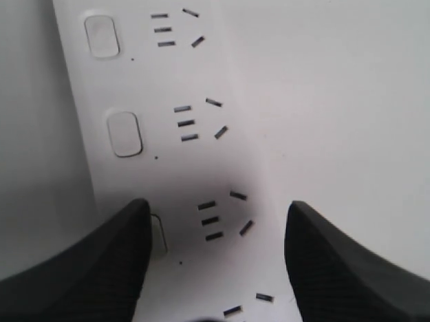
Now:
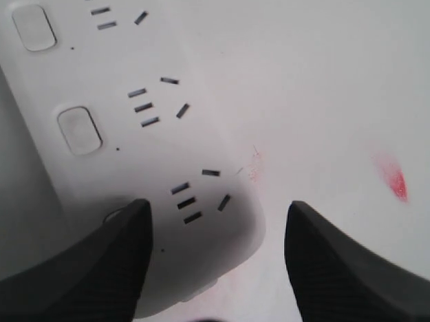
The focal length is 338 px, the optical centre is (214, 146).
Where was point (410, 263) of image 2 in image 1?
out of view
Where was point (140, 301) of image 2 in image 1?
on the gripper
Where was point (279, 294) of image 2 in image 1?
out of view
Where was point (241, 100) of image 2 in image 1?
hidden
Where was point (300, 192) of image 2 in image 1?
hidden
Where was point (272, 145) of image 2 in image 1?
hidden
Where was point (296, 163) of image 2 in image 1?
hidden
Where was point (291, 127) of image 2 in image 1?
hidden
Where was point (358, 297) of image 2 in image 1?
on the gripper
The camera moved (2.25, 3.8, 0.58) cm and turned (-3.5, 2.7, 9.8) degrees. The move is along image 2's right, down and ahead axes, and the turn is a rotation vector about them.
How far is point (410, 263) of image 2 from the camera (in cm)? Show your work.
In image 1: out of view, so can't triangulate
Depth ≈ 19.8 cm
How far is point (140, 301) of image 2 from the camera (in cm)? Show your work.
In image 1: it moves with the camera, so can't triangulate
Depth ≈ 12.3 cm
